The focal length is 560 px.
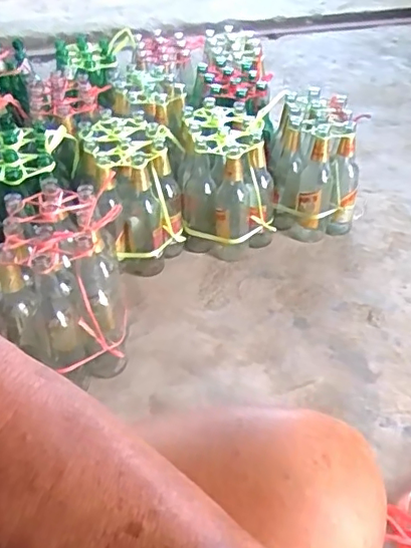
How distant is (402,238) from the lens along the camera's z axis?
51.57 inches

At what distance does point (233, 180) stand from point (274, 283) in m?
0.23

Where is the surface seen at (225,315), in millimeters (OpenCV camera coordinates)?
(39, 80, 1083)

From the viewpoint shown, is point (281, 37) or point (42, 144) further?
point (281, 37)

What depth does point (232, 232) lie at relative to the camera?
3.781 ft

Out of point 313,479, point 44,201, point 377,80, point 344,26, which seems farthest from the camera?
point 344,26

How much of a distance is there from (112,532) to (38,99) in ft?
3.94

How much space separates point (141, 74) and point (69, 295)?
734 millimetres

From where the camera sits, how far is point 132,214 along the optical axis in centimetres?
112.1

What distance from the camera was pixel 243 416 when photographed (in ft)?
0.99

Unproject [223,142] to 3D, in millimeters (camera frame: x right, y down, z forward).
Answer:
(35, -253, 1059)

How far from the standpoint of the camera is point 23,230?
893mm

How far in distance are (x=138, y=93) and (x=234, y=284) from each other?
19.65 inches

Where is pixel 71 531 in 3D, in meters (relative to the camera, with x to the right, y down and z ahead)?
(-0.053, 0.102, 0.227)

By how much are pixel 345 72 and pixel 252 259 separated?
1264mm

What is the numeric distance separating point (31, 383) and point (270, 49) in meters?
2.17

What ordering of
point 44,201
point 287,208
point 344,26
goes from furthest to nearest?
1. point 344,26
2. point 287,208
3. point 44,201

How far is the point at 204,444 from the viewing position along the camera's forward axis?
0.29 meters

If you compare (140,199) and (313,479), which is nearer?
(313,479)

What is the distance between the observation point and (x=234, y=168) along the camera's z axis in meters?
1.06

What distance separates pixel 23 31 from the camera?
94.37 inches

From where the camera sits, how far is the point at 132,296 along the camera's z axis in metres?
1.11
